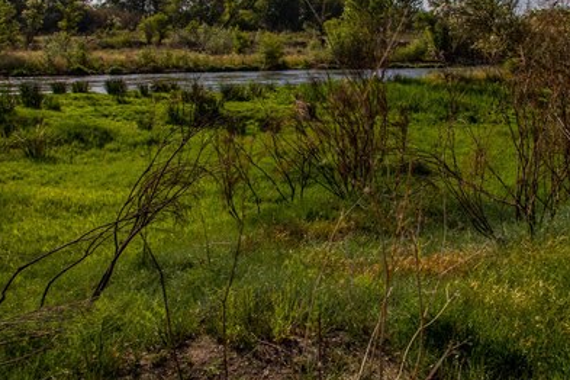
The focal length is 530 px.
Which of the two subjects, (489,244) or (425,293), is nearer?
(425,293)

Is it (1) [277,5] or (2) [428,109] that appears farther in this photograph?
(1) [277,5]

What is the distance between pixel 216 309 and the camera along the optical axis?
3.74 meters

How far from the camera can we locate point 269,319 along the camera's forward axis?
3562 mm

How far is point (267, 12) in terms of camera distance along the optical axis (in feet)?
223

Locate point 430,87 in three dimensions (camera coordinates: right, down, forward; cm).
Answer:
(547, -385, 1927)

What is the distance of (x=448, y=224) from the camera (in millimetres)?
7046

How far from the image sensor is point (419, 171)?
922 cm

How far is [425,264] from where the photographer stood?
466 cm

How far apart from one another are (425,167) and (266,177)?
9.42 ft

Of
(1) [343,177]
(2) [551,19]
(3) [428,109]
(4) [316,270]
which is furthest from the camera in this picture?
(3) [428,109]

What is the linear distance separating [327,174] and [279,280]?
15.2 feet

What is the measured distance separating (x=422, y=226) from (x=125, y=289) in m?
3.79

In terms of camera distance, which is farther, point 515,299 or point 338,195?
point 338,195

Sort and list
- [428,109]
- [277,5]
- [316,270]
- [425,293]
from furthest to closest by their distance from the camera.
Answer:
[277,5] > [428,109] > [316,270] > [425,293]

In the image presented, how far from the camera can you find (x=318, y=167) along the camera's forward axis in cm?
866

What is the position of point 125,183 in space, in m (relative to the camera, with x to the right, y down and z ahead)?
(-2.82, -0.14, 9.74)

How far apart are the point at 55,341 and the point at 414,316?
7.15ft

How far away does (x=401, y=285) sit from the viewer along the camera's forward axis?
418cm

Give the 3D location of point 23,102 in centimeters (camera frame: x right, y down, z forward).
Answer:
(-767, -263, 1627)

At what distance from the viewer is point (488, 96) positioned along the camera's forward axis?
17.5 metres

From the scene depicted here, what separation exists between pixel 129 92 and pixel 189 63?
2114cm

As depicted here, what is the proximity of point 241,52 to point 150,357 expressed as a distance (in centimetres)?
4595
